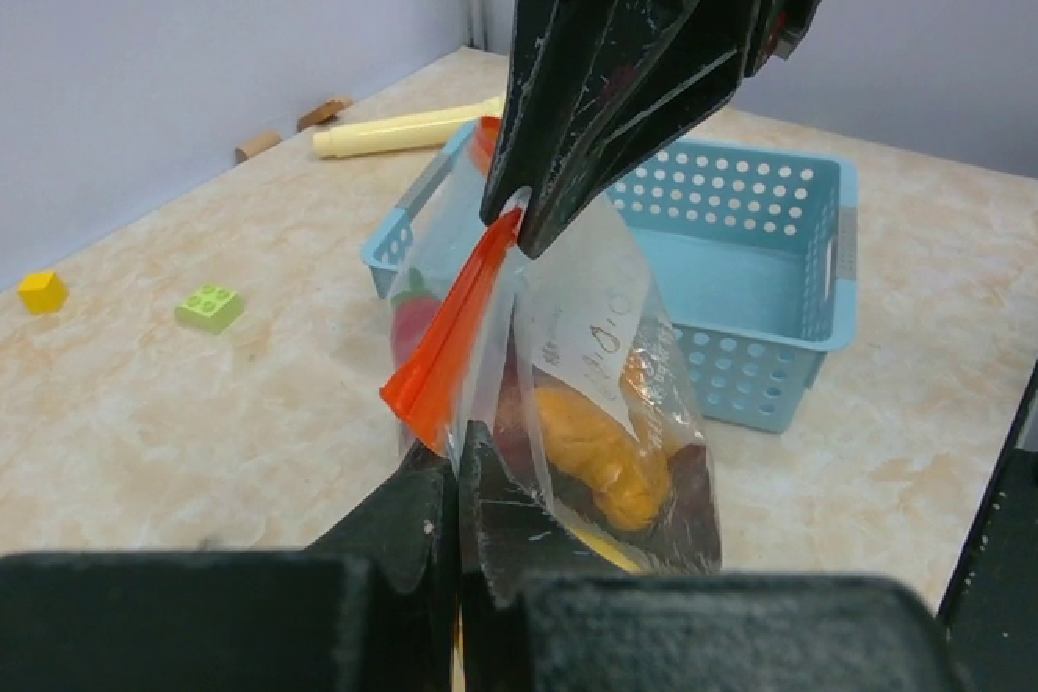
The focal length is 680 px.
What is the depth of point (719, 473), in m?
0.399
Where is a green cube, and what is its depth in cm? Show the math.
Pixel: (212, 309)
Endpoints: (187, 300), (236, 317)
Size in the image = √((236 - 187)² + (317 - 300)²) = 52 px
True size ≈ 4.0 cm
Depth = focal length × true size / size in the image = 680 × 4.0 / 52 = 52.3 cm
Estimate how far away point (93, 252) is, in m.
0.635
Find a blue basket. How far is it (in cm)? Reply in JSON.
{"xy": [736, 212], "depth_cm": 53.4}
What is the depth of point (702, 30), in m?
0.175
